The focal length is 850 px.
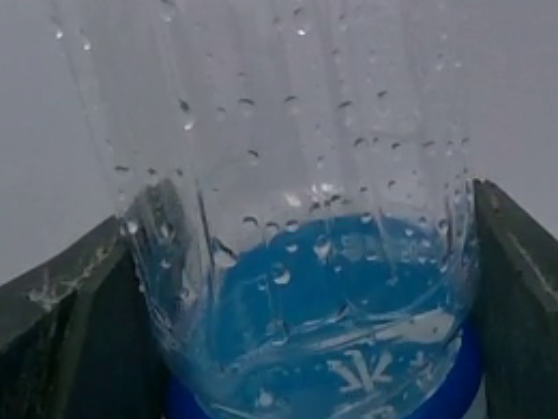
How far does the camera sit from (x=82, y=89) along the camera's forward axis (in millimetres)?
508

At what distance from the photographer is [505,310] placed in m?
0.112

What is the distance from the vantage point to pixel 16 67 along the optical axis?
484 millimetres

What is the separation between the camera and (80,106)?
1.691 ft

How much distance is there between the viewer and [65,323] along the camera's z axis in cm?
9.4

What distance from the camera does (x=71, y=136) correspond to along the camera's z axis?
1.710 ft

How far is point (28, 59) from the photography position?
48.6 centimetres

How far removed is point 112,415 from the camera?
10.9 cm

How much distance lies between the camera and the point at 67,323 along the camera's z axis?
9.4cm
